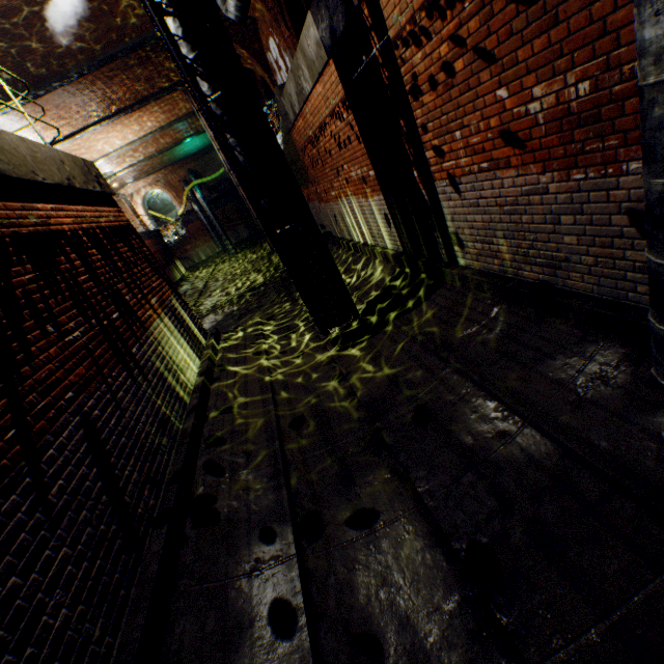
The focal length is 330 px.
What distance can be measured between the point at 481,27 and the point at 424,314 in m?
3.42

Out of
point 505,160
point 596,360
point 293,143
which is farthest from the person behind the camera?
point 293,143

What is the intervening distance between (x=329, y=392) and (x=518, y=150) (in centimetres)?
386

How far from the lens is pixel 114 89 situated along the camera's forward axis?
14.7m

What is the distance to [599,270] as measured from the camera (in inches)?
118

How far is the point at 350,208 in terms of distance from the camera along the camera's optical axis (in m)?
8.79

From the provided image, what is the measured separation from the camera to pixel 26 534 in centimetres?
213

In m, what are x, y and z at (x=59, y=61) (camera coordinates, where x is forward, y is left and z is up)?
(11.02, 9.04, 8.97)

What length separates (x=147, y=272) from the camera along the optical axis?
6609 mm

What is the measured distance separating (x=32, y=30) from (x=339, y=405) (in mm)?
14040

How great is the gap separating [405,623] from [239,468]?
2397 millimetres

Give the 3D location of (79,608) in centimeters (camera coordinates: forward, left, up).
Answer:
(220, 167, -183)

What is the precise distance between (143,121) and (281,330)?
62.4ft

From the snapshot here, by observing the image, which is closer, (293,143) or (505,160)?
(505,160)

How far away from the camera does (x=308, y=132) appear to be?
8.70 meters

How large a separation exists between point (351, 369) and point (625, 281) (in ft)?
12.0

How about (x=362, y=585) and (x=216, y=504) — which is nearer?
(x=362, y=585)

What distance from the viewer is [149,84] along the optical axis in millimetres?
15445

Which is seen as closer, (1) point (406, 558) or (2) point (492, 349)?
(1) point (406, 558)

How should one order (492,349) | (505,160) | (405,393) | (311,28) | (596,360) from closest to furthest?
(596,360), (505,160), (492,349), (405,393), (311,28)

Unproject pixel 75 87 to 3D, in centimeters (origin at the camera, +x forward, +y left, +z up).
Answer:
(1315, 1017, 968)

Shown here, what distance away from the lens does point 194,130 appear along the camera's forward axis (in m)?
24.9

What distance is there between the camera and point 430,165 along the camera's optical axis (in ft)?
14.9
